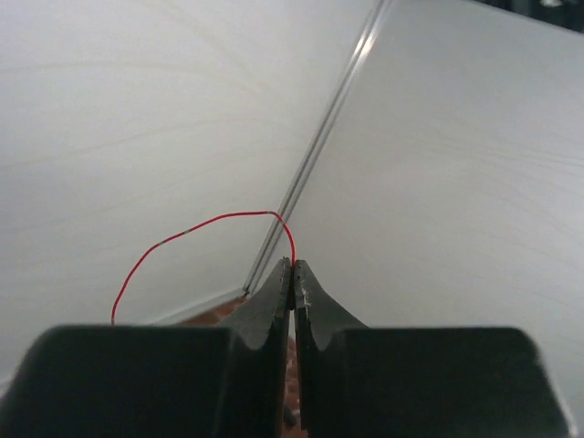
Question: Can you estimate how far the spot at <41, 237> is from the spot at <434, 15>?
Options: 142.7 cm | 85.8 cm
Answer: 85.8 cm

Question: Depth estimate for the spot at <323, 174>, please.
Options: 357.4 cm | 94.6 cm | 48.7 cm | 183.9 cm
Answer: 94.6 cm

Question: Please give distance of the spot at <14, 316> from the spot at <223, 212>.
Options: 63.3 cm | 41.5 cm
Answer: 41.5 cm

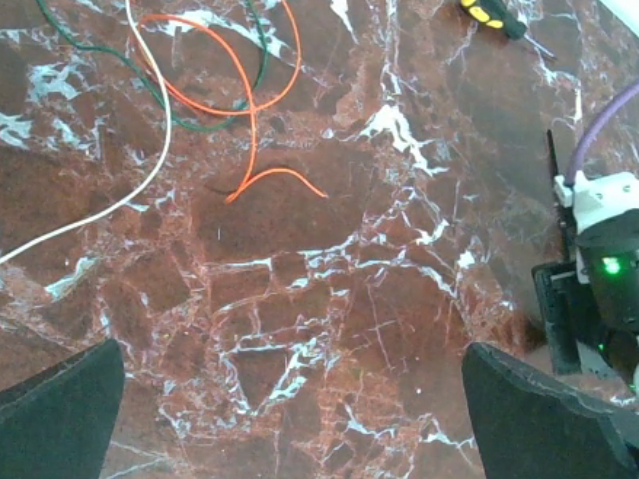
Question: Can you estimate how far the spot at <307, 211> is from the spot at <521, 424>?
Options: 13.6 cm | 29.4 cm
Answer: 29.4 cm

Question: Depth estimate for the spot at <131, 236>, please.
Options: 50.7 cm | 31.9 cm
Answer: 31.9 cm

Question: Please give distance of the spot at <431, 210> from the spot at <478, 176>.
Options: 3.3 cm | 7.2 cm
Answer: 7.2 cm

